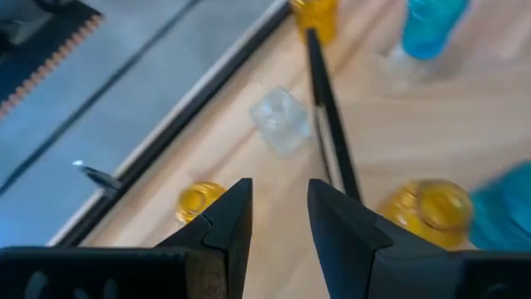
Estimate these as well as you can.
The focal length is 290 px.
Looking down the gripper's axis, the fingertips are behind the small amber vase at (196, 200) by 167 mm.
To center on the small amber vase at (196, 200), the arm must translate left.
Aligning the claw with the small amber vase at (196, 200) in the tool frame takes 76 mm to the left and 105 mm down.
